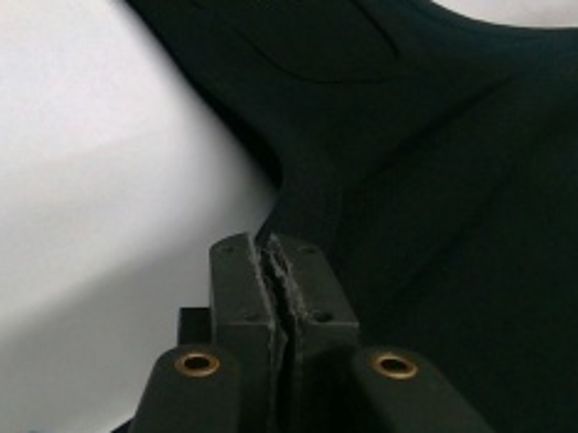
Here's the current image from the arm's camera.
- Estimate the camera's range to the point at 562,252.
A: 275 millimetres
B: 112 millimetres
C: 431 millimetres
D: 176 millimetres
- A
- How far does the camera sit from the point at 156,92?
A: 223 millimetres
B: 132 millimetres
C: 78 millimetres
- A
- Let me know the depth of the point at 70,271.
A: 568 millimetres
B: 302 millimetres
C: 160 millimetres
- C
- Am I right that the point at 40,28 is closer to the camera than the point at 212,426, or not?
A: Yes
B: No
- B
